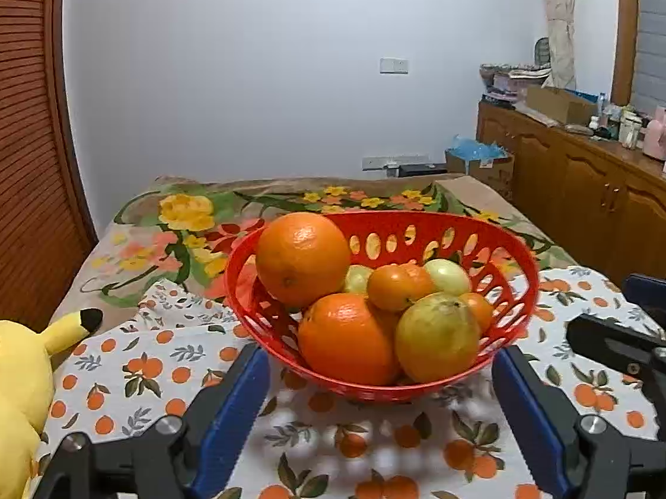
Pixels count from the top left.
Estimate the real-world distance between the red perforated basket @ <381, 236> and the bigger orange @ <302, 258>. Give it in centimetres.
14.0 centimetres

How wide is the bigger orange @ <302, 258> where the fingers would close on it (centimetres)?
7.8 centimetres

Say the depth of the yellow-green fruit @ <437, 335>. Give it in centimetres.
22.7 centimetres

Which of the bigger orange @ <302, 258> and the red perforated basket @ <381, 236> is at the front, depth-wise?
the bigger orange

